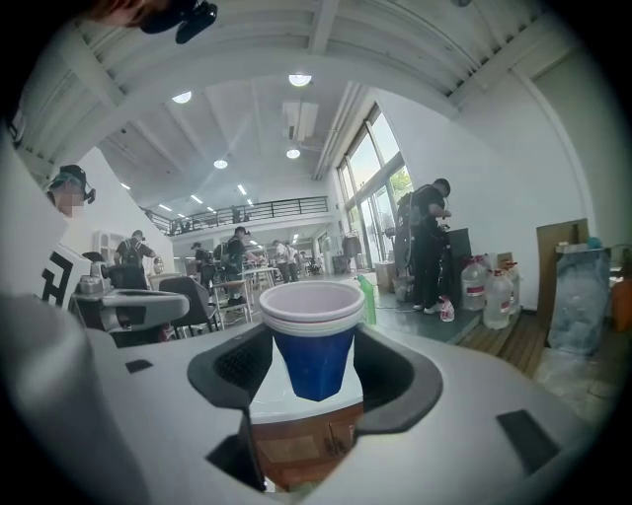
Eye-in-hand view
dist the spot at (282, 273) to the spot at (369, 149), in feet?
15.0
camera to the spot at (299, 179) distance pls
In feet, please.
21.1
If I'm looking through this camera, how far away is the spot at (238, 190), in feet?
20.3
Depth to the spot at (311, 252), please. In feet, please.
24.5
